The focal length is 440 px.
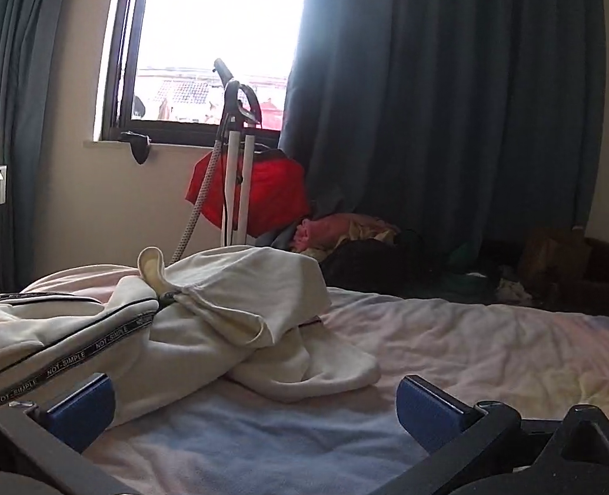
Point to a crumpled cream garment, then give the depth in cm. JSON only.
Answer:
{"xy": [159, 334], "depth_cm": 45.8}

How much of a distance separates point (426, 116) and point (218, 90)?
2.962 feet

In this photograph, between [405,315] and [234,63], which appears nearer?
[405,315]

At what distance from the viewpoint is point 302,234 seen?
1579 mm

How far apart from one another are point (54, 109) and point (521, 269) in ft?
7.22

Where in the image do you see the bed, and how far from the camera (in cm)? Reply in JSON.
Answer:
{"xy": [518, 369], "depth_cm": 60.7}

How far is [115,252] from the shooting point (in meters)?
1.79

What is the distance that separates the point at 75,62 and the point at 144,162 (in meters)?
0.59

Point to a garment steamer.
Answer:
(236,169)

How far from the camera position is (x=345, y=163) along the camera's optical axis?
5.687 ft

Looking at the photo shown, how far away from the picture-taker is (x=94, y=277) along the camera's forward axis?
0.65 meters

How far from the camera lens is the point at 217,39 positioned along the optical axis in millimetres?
1803

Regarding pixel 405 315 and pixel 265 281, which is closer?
pixel 265 281

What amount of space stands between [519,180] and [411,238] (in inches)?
25.87

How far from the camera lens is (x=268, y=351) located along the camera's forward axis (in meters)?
0.51

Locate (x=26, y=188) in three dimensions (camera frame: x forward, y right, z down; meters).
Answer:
(1.629, -1.195, -0.275)

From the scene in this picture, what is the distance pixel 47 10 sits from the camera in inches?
59.58

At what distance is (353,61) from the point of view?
5.457 feet

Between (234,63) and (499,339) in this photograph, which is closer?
(499,339)

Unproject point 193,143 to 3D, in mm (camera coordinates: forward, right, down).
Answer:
(1798, -465, -447)
